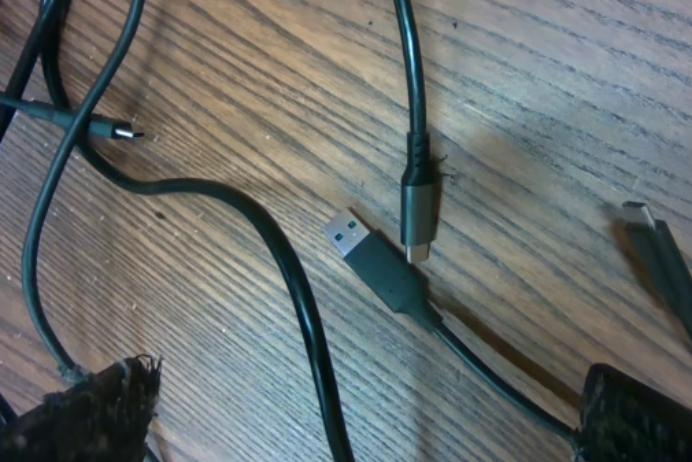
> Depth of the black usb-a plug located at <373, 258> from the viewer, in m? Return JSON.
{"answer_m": 0.147}
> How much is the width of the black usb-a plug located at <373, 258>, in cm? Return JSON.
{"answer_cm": 1.5}
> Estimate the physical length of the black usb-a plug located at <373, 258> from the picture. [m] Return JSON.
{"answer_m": 0.050}
